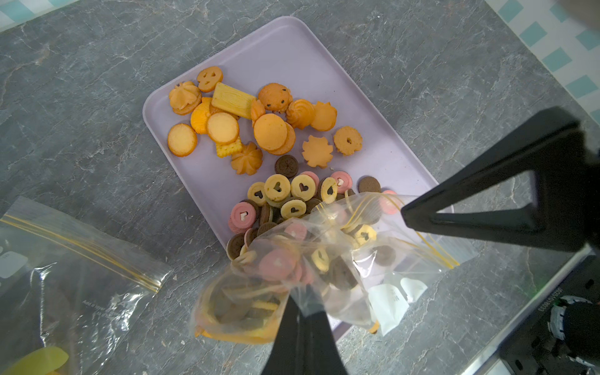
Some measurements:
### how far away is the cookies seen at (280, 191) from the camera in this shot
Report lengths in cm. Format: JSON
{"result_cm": 25.4}

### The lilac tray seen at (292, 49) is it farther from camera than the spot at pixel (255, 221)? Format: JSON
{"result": true}

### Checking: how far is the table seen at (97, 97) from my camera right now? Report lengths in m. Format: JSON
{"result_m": 0.295}

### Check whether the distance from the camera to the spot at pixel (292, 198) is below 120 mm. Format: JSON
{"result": false}

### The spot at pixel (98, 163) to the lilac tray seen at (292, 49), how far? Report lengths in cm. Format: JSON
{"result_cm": 31.1}

